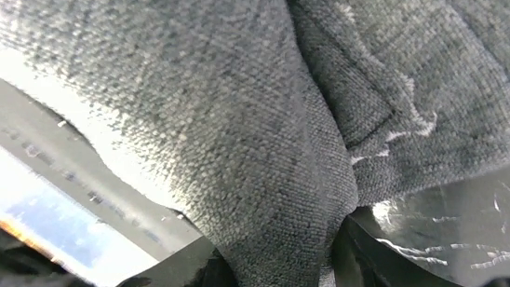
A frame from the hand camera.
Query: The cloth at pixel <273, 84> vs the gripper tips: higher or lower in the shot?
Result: The cloth at pixel <273, 84> is higher in the shot.
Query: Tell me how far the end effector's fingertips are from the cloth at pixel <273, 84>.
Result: I'd put it at 0.082 metres.
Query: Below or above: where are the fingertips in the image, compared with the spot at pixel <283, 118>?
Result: In the image, the fingertips are below the spot at pixel <283, 118>.
